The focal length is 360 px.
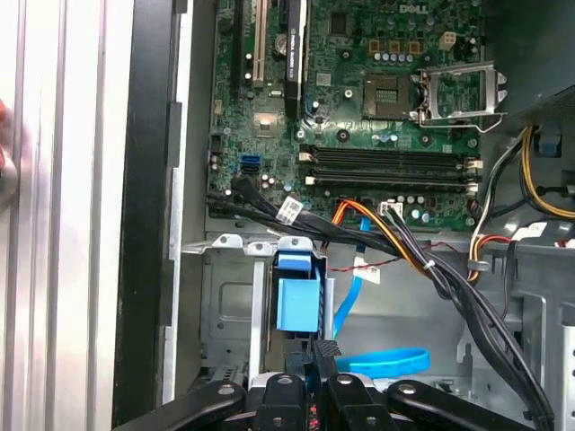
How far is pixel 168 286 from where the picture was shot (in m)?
0.169

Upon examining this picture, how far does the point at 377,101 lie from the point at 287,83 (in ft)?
0.349

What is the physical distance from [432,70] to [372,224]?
6.19 inches

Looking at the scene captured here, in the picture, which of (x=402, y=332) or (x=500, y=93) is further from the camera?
(x=402, y=332)

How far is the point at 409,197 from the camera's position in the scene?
31.1 centimetres

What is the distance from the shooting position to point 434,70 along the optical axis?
0.319m

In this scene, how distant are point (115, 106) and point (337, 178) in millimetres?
226

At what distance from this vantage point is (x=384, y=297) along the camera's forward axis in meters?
0.338

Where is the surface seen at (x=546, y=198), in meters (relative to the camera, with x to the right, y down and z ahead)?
(0.246, -0.020, 0.331)

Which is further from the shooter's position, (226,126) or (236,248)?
(226,126)

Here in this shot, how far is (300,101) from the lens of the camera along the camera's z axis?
0.890ft

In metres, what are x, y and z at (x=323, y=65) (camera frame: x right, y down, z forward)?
(0.035, -0.141, 0.326)

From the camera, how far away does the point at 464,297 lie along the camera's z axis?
0.247m

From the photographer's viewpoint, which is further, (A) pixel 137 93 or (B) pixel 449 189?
(B) pixel 449 189

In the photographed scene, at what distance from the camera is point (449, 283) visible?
0.263 metres

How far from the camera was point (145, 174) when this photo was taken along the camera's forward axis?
165 millimetres

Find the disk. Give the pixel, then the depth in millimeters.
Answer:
[297,304], 180 millimeters

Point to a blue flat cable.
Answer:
[385,362]

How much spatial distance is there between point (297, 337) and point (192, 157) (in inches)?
6.00
